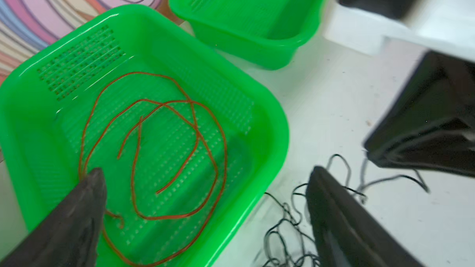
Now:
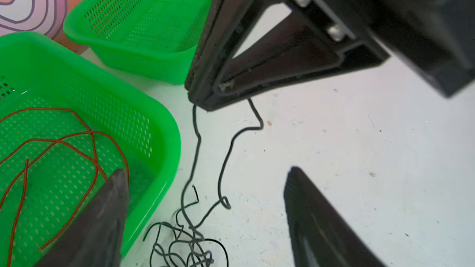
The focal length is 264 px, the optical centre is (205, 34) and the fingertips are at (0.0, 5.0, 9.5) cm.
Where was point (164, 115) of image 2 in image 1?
[273, 103]
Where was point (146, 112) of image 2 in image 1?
[252, 95]
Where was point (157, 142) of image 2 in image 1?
[262, 125]
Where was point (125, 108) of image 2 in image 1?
[228, 87]
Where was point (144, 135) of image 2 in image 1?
[244, 114]
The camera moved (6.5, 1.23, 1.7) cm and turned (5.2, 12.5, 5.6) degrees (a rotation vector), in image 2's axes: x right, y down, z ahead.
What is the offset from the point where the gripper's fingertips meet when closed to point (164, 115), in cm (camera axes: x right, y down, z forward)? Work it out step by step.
In image 1: (273, 103)
Lens distortion: small
With the camera's turn undone = (273, 103) rotated by (-5.2, -12.5, -5.6) degrees = (222, 122)
Shift in x = 222 − 164 = 58 px
Pixels from centre = 222 − 205 = 17 px
Depth = (focal length × move right − pixels from centre × move ahead) ÷ shift = (264 × 6.5 − 17 × 1.7) ÷ 58 = (1716 − 28.9) ÷ 58 = 1687.1 ÷ 58 = 29.1 cm
Right of the camera ≈ -4.6 cm
Down from the camera ≈ 8.3 cm
Offset = (right, down, depth) − fingertips = (-4.6, 8.3, 29.1) − (0.0, 5.0, 9.5) = (-4.6, 3.3, 19.6) cm
Would closing now pinch that exact spot? no
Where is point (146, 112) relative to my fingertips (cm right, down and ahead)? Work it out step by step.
In image 1: (252, 95)
Lens distortion: small
With the camera's turn undone = (252, 95) rotated by (-5.2, -12.5, -5.6) degrees = (201, 117)
Shift in x = 201 − 146 = 55 px
Pixels from centre = 201 − 205 = -4 px
Depth = (focal length × move right − pixels from centre × move ahead) ÷ shift = (264 × 6.5 − (-4) × 1.7) ÷ 55 = (1716 − (-6.8)) ÷ 55 = 1722.8 ÷ 55 = 31.3 cm
Right of the camera ≈ -7.1 cm
Down from the camera ≈ 8.6 cm
Offset = (right, down, depth) − fingertips = (-7.1, 8.6, 31.3) − (0.0, 5.0, 9.5) = (-7.1, 3.6, 21.8) cm
Would closing now pinch that exact spot? no
